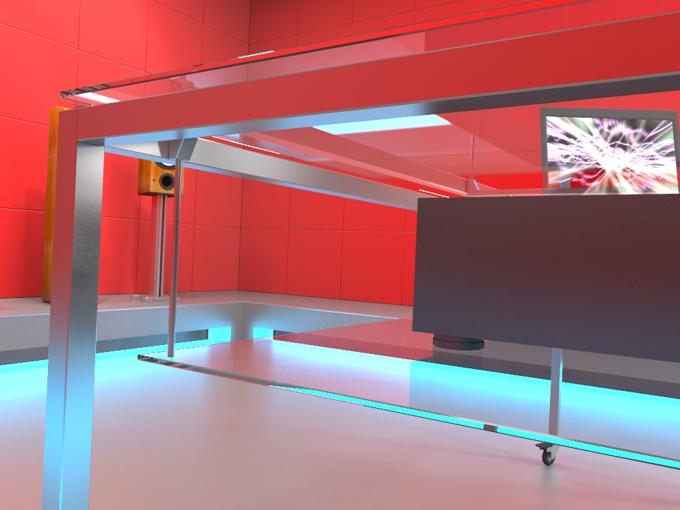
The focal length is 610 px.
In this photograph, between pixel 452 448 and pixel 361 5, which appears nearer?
pixel 452 448

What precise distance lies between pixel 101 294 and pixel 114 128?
3735 mm

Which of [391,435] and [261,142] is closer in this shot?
[261,142]

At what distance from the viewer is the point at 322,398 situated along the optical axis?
2.41 meters

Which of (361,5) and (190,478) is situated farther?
(361,5)

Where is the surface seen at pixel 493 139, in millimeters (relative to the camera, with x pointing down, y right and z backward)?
(-105, 140, -553)

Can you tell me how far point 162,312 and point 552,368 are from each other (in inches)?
118

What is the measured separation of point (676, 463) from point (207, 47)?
15.5 feet

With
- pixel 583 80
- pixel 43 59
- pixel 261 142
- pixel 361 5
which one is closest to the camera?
pixel 583 80

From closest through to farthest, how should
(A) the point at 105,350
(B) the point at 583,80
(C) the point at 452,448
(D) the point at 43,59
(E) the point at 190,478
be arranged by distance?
(B) the point at 583,80 → (E) the point at 190,478 → (C) the point at 452,448 → (A) the point at 105,350 → (D) the point at 43,59

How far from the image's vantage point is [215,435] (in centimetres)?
187

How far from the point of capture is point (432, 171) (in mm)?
774

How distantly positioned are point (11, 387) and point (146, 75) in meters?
2.36

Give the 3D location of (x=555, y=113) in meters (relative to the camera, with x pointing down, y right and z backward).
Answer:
(-0.10, 0.16, -0.45)

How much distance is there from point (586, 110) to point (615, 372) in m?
0.24

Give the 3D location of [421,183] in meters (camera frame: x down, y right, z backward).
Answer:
(-0.11, 0.12, -0.90)

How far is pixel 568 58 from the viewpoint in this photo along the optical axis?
0.85ft

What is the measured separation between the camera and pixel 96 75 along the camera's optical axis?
3.80 m

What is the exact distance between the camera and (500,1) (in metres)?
3.79

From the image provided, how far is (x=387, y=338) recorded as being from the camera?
27.5 inches

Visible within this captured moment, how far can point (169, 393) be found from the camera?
2392 mm

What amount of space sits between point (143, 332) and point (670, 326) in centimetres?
302

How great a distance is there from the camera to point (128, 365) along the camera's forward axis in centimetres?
292
